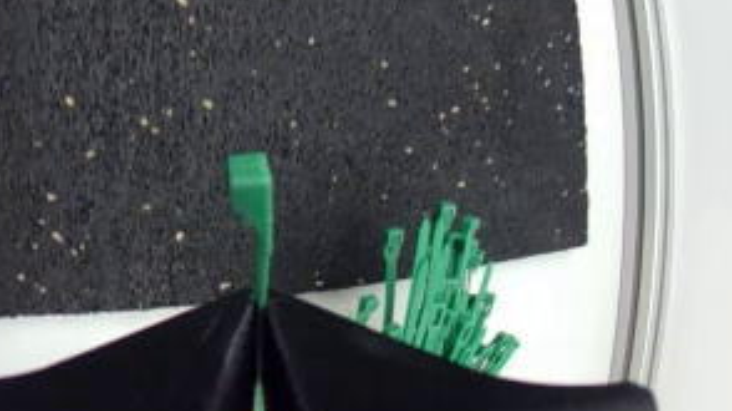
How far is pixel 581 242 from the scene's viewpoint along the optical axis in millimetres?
449

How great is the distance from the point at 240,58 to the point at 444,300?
16.6cm

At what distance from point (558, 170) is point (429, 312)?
0.716 ft

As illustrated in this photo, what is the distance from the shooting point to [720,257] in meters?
0.461

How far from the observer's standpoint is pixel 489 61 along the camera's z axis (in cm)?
38.6

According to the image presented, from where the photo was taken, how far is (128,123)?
26.6 cm

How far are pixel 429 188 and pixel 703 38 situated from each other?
33.1 cm

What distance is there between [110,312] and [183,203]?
0.070 meters

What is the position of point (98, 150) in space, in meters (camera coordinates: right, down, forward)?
(-0.133, -0.026, 0.259)

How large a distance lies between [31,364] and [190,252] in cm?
10.9

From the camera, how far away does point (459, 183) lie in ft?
1.239

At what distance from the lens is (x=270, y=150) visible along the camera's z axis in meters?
0.307

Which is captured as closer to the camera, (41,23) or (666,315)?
(41,23)

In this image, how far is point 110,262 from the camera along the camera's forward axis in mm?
266

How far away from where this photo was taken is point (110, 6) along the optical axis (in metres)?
0.255

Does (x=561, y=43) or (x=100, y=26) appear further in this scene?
(x=561, y=43)

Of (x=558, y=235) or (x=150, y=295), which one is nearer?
(x=150, y=295)

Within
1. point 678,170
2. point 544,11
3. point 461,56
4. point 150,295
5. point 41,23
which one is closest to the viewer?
point 41,23

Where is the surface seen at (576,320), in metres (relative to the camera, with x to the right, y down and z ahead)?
(0.191, 0.104, 0.478)

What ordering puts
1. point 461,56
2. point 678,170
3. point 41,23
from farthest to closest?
1. point 678,170
2. point 461,56
3. point 41,23

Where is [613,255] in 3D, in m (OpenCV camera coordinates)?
(0.237, 0.051, 0.502)

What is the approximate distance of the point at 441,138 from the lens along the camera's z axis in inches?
14.45

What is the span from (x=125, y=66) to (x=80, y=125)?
0.127ft
